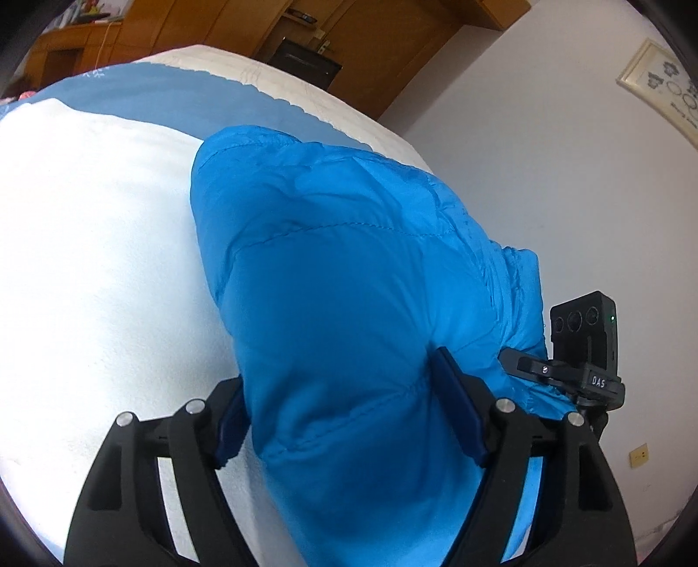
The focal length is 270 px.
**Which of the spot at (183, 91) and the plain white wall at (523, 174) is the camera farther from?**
plain white wall

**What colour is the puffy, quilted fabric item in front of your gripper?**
Bright blue

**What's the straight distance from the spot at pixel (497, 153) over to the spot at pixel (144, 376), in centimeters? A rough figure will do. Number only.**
158

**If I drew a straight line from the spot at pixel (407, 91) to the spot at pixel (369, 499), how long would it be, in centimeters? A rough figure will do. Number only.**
263

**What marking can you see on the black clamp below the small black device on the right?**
It has the letters "DAS" on it in a light colour.

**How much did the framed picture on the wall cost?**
I can't tell from the photo what the framed picture cost.

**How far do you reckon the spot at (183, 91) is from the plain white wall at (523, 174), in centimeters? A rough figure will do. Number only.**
137

